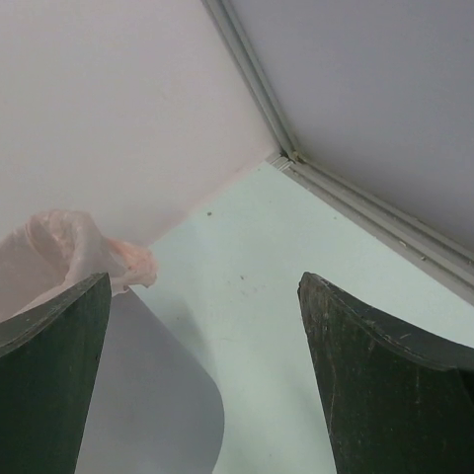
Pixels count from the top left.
Q: side-to-side offset of the grey round bin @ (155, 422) from fingertips
Use meters. Round it.
A: 0.04 meters left
